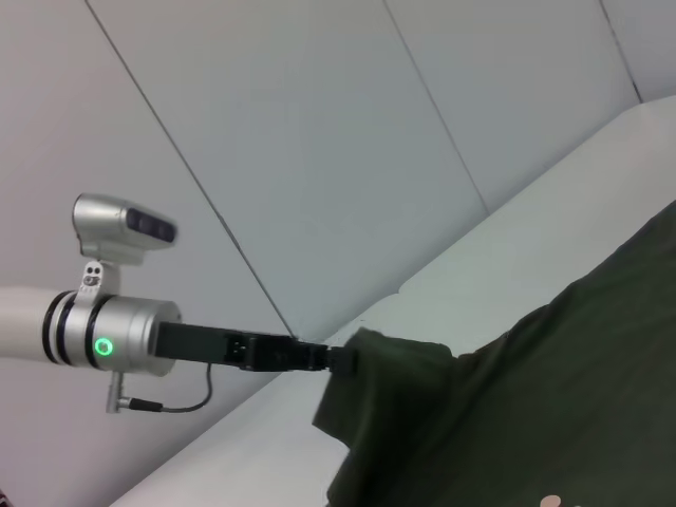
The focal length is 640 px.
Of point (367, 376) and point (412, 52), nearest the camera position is point (367, 376).
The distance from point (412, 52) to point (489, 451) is 67.3 centimetres.
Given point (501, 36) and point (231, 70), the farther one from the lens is point (501, 36).
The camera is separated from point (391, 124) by 97.2 centimetres.
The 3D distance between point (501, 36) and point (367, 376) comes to 72.3 centimetres.
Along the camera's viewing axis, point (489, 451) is 48.6 centimetres out.
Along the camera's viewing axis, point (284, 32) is 89.1 centimetres out.
